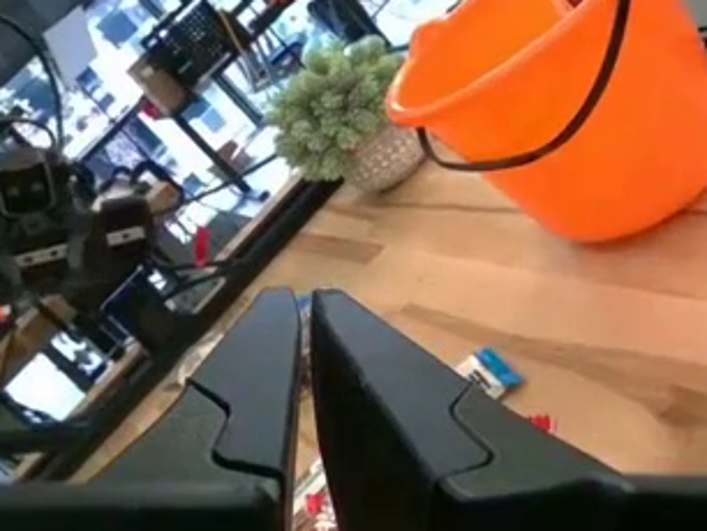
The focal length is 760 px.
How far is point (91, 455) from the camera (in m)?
0.757
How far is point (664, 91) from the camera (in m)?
0.349
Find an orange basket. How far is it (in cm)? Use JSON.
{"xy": [557, 79], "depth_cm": 33.7}
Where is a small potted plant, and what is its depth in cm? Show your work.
Pixel: (340, 141)
Opposite edges: (325, 46), (357, 186)
Apparent size = √((357 - 325)² + (186 - 46)²) = 144 px
Real size ≈ 13.3 cm
Depth = focal length · real size / apparent size = 760 · 13.3 / 144 = 70.2 cm
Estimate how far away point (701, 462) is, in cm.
27.9
